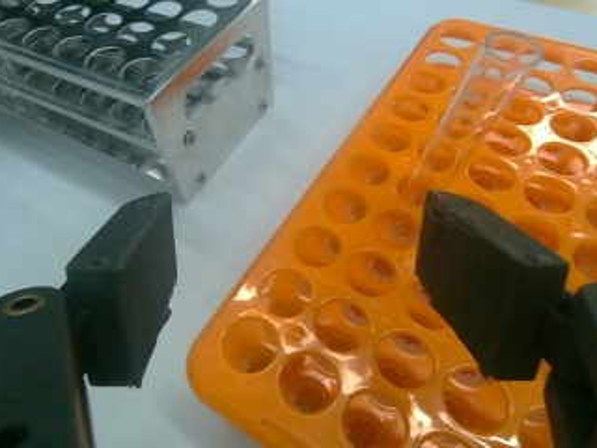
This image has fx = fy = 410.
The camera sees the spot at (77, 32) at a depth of 0.20 meters.
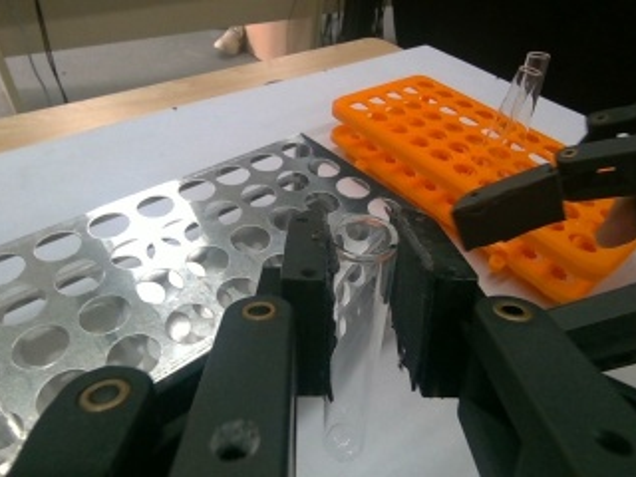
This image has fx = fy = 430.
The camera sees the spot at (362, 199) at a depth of 0.23 meters.
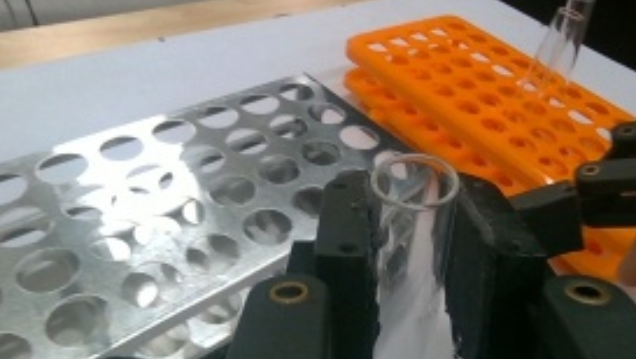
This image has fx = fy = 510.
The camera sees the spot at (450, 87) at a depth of 0.34 meters.
